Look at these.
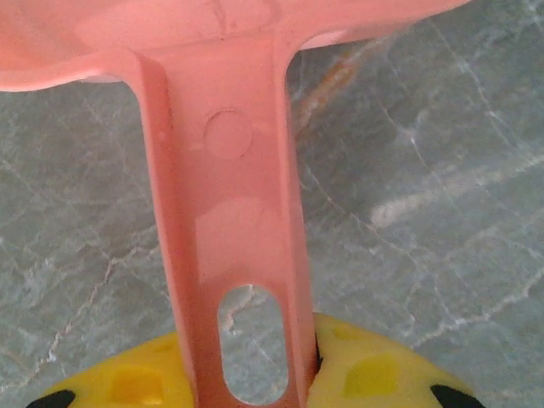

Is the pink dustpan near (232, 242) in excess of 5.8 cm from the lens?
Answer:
Yes.
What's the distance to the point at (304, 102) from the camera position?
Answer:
10.9 cm.
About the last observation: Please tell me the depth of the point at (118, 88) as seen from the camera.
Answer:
10.9 cm.
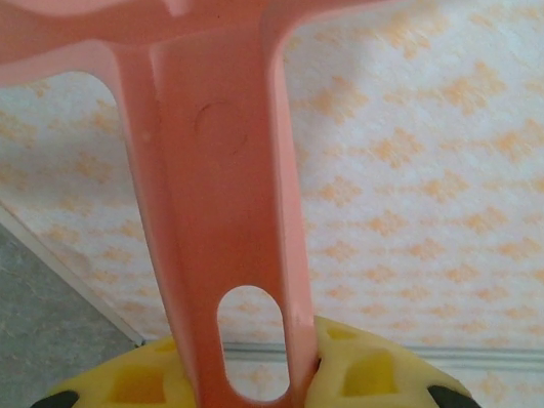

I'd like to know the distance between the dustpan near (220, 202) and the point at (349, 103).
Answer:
35.9 cm.
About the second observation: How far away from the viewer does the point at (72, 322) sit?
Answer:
69.6 cm.
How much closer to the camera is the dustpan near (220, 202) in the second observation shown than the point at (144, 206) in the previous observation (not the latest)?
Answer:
5.1 cm.
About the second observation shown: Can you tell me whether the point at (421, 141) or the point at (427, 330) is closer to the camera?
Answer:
The point at (421, 141).
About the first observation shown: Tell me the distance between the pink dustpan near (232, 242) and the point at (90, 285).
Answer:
7.6 cm.
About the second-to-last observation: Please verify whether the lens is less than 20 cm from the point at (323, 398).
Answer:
Yes.
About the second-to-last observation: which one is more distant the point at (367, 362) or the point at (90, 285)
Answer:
The point at (90, 285).
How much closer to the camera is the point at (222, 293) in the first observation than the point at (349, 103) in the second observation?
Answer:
32.3 cm.
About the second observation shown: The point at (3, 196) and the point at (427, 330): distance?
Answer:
80.9 cm.
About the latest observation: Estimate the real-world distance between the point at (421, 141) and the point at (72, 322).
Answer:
63.7 cm.
